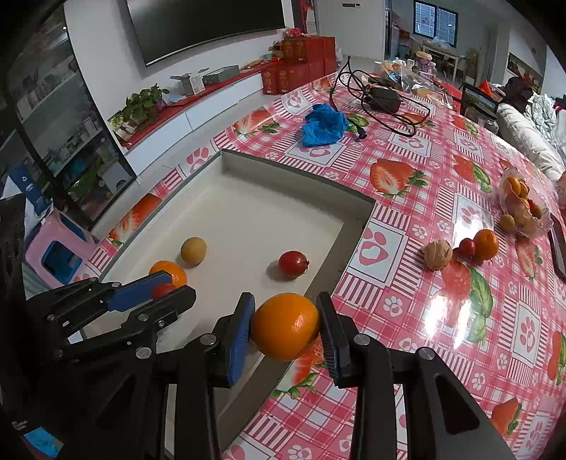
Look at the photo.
* **farthest of the husked fruit and the crumpled blue bag:** crumpled blue bag
* **closer to viewer the adapter vs the orange:** orange
